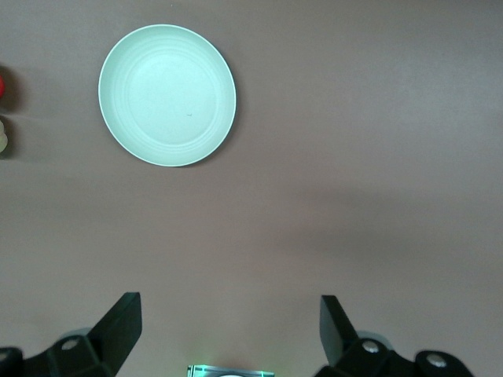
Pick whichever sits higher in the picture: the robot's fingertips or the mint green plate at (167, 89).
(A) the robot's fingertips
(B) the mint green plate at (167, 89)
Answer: (B) the mint green plate at (167, 89)
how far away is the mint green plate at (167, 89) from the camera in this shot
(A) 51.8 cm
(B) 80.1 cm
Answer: (A) 51.8 cm
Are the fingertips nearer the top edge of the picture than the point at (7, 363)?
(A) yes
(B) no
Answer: (A) yes
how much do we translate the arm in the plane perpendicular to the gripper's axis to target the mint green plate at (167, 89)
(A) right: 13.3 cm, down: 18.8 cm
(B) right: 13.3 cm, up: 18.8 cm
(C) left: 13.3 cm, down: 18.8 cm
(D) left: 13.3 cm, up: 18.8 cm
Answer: (D) left: 13.3 cm, up: 18.8 cm
